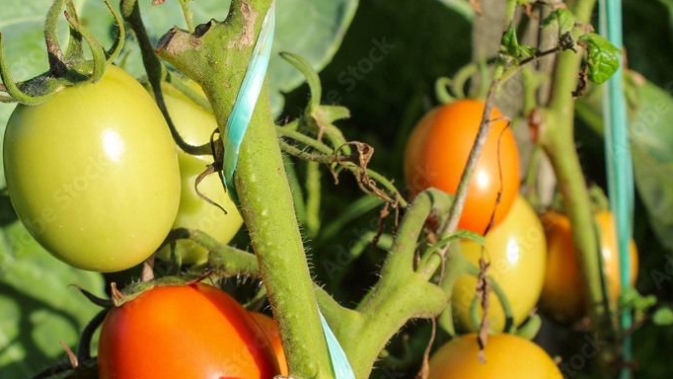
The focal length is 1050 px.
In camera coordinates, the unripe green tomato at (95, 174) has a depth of 28.9 cm.
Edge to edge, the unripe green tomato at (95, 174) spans 5.3 cm.
